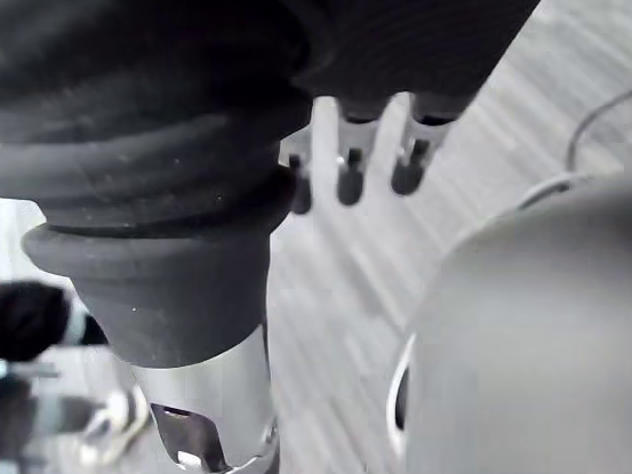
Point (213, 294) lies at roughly 3.5 in from the camera.
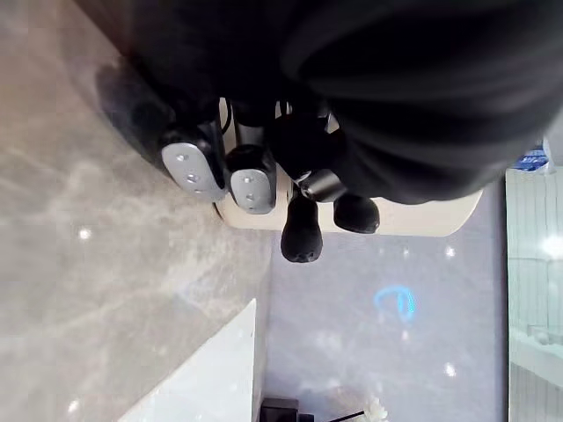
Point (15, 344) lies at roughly 1.9 in from the camera.
